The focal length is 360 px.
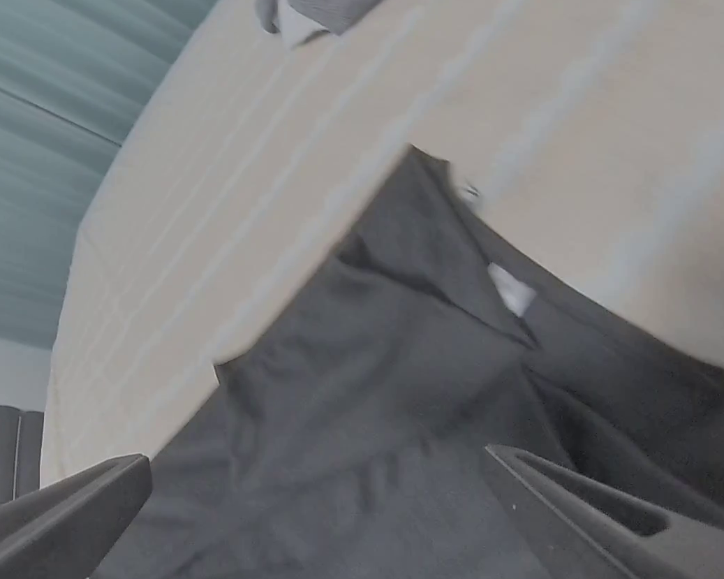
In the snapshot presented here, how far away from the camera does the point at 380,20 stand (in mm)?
275

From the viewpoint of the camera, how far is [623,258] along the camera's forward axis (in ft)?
0.428

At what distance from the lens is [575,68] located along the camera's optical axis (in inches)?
6.29

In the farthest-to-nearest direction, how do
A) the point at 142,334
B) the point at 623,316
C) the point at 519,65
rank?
the point at 142,334, the point at 519,65, the point at 623,316

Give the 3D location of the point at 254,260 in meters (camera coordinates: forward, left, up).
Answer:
(0.284, 0.086, 0.023)

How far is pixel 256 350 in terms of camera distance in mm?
226

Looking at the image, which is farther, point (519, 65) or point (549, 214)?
point (519, 65)

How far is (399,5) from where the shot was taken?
0.265 meters

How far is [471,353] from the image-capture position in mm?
148

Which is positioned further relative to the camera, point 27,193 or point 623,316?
point 27,193

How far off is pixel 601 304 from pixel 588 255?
0.069 feet

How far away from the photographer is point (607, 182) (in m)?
0.141

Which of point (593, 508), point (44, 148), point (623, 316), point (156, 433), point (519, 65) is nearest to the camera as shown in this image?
point (593, 508)

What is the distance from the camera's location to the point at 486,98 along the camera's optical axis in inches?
7.51

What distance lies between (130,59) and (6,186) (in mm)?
849

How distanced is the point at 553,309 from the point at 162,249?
0.447 m

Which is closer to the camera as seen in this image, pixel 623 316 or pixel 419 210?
pixel 623 316

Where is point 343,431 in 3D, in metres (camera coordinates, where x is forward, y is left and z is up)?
(0.172, 0.008, -0.070)

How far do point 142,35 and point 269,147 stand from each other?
1.325 meters

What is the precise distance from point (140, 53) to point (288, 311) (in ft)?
4.933

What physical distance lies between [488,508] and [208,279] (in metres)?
0.294

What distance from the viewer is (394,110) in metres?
0.233

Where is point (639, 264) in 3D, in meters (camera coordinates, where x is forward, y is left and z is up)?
(0.126, -0.109, 0.009)
